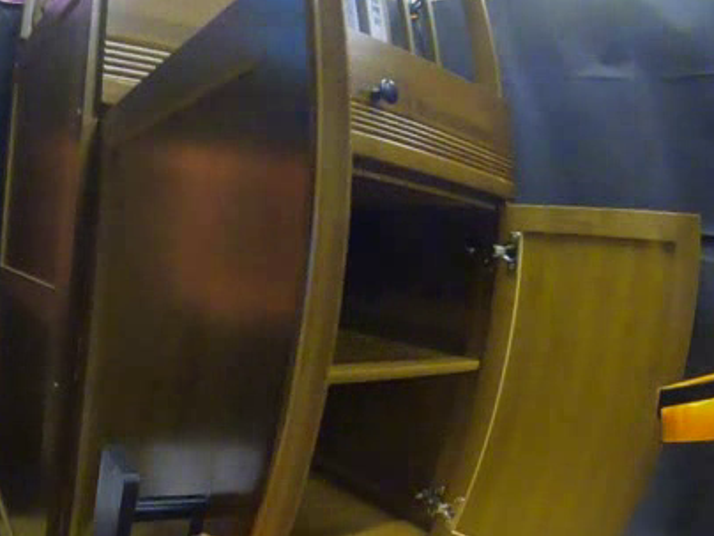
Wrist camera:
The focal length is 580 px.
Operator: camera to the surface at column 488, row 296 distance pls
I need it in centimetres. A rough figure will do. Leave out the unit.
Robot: 76
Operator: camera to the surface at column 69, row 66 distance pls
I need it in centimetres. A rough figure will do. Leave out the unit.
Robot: 38
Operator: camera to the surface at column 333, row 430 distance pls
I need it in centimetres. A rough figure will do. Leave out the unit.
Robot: 95
